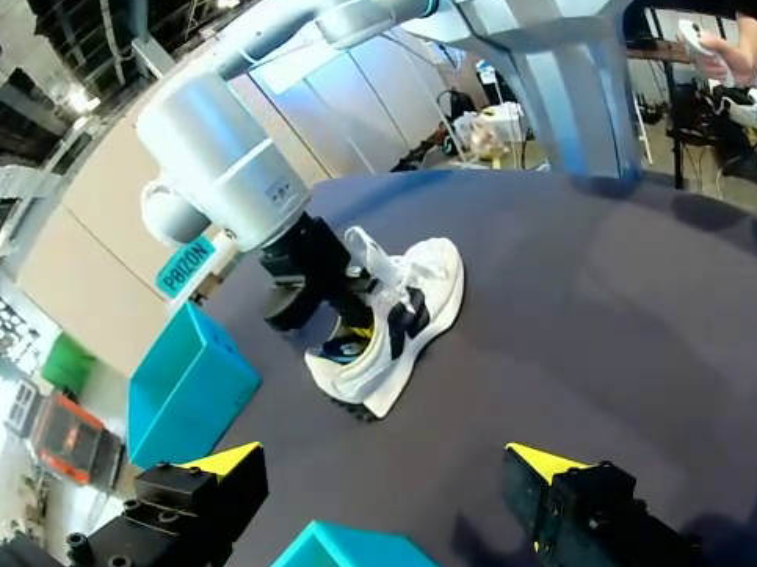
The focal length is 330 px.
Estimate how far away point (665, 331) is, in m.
0.279
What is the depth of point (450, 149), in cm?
250.9
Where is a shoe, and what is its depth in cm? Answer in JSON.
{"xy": [362, 367], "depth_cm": 38.6}
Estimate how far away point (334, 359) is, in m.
0.389
